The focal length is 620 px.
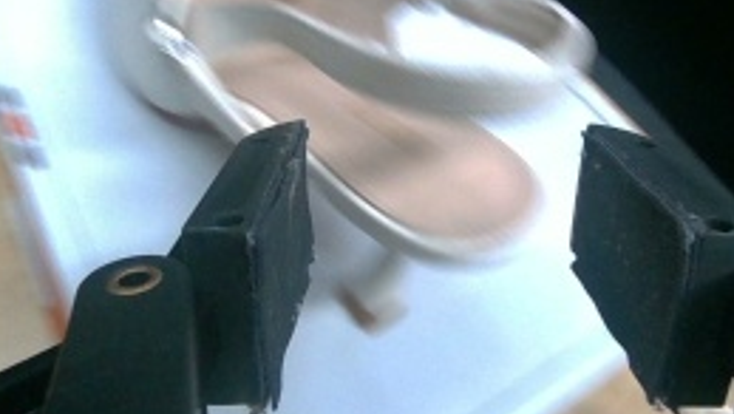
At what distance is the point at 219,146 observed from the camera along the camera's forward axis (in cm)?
21.9

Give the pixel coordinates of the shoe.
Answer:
(355,89)

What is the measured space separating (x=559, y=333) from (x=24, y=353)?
317 mm

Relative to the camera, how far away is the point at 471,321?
390 millimetres

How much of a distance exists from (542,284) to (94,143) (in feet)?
1.066

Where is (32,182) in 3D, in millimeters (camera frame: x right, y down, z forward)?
(-101, -8, 187)

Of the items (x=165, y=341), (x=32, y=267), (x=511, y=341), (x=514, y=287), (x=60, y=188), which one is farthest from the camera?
(x=514, y=287)

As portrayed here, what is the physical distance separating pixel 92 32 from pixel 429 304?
0.822 feet

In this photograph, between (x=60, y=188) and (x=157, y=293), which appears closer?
(x=157, y=293)

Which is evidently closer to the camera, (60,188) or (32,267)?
(60,188)

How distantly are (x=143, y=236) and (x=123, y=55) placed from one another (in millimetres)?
70

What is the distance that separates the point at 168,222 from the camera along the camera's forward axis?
0.199 metres

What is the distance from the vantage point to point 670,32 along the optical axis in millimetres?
1065

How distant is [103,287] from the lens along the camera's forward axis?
68 mm

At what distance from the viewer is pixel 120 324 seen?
0.063 meters

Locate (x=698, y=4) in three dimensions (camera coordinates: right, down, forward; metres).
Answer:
(0.569, -0.347, 1.005)

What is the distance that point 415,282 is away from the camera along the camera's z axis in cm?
39.6

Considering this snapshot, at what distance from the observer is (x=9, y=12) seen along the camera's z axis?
216mm
